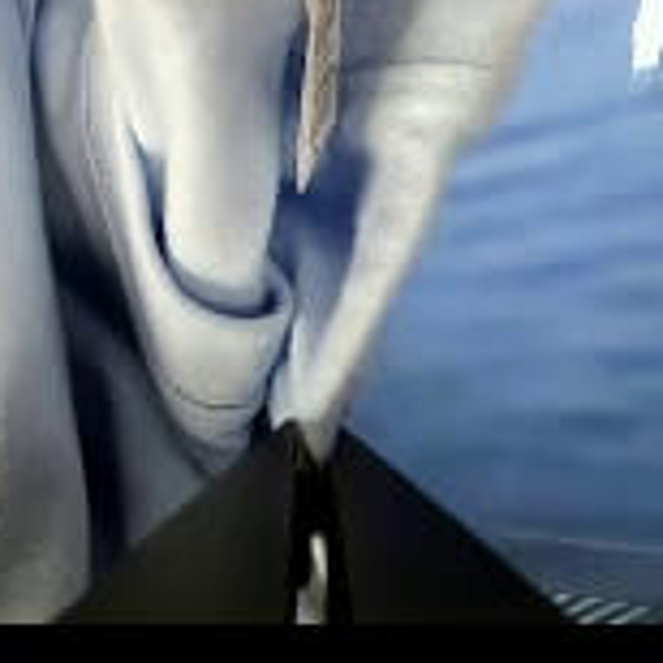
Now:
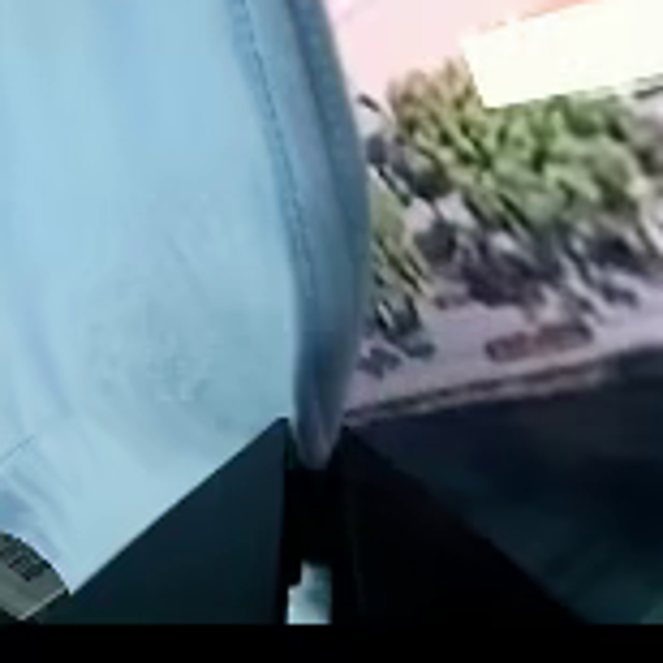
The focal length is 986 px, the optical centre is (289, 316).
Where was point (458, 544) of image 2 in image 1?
on the gripper
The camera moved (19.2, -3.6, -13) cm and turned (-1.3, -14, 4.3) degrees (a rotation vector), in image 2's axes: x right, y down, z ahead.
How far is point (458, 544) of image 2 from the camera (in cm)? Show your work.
Same point in image 1: it moves with the camera, so can't triangulate
Depth ≈ 14.2 cm
